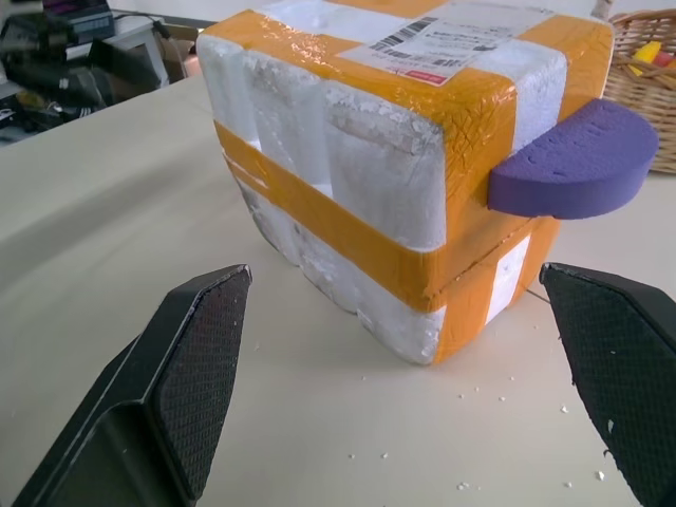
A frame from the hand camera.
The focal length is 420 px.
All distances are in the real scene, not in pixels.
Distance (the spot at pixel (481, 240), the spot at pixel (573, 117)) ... 2.9 inches
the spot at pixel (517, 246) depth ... 10.2 inches
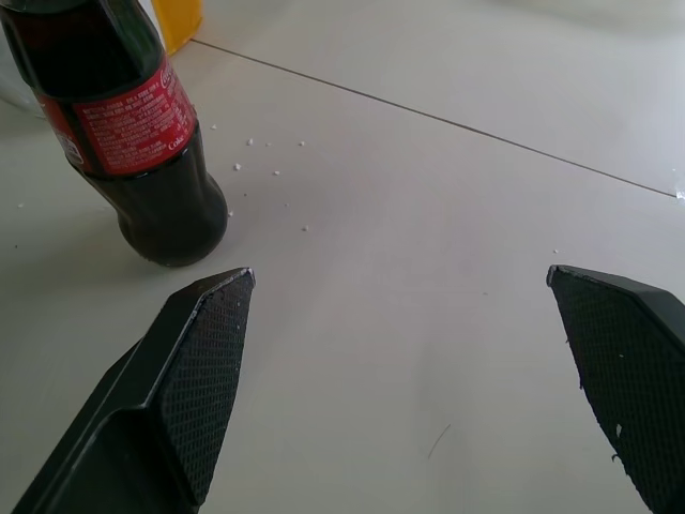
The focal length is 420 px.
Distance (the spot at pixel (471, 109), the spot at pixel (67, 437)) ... 13.0 inches
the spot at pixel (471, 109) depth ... 12.7 inches
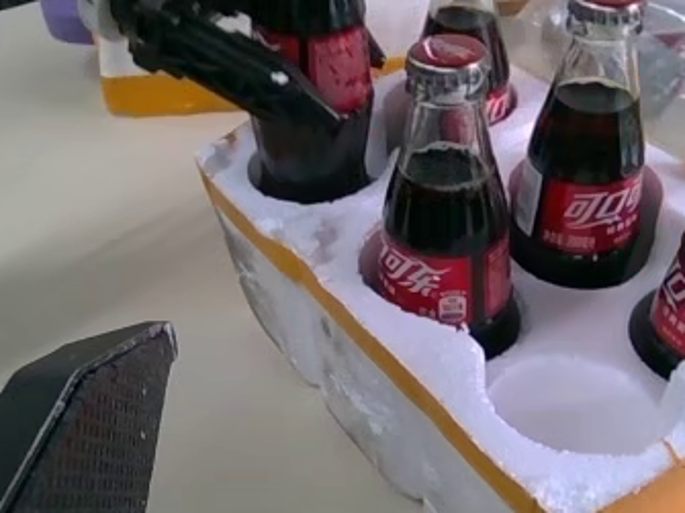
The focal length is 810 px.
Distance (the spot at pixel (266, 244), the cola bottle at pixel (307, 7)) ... 3.7 inches
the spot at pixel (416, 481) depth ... 12.4 inches
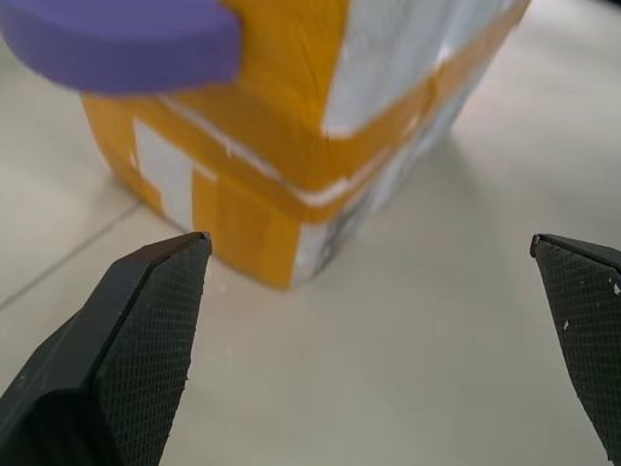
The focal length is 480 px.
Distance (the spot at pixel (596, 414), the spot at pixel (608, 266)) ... 1.0 inches
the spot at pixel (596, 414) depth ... 3.1 inches
